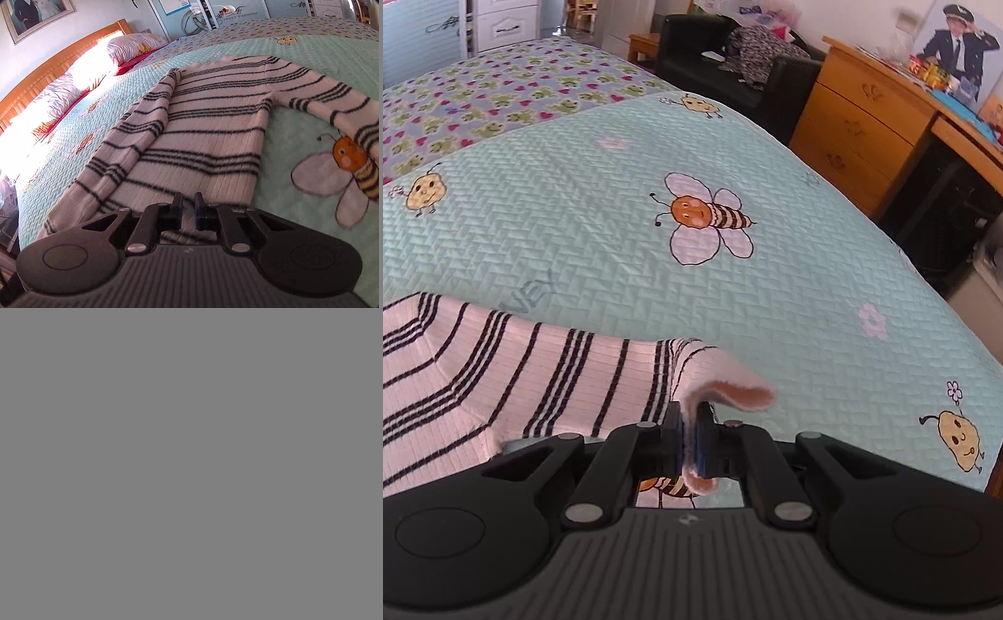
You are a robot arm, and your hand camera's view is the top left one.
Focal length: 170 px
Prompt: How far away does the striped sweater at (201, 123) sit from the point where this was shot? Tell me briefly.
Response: It's 238 millimetres away.

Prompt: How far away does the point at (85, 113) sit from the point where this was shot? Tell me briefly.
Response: It's 731 millimetres away.

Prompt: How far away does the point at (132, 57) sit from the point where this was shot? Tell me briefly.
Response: It's 1231 millimetres away.

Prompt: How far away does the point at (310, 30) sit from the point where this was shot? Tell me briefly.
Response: It's 490 millimetres away.

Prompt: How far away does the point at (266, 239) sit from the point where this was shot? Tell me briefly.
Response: It's 61 millimetres away.

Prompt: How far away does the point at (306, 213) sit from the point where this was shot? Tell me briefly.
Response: It's 113 millimetres away.

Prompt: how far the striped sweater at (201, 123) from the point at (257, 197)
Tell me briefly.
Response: Looks like 130 millimetres.

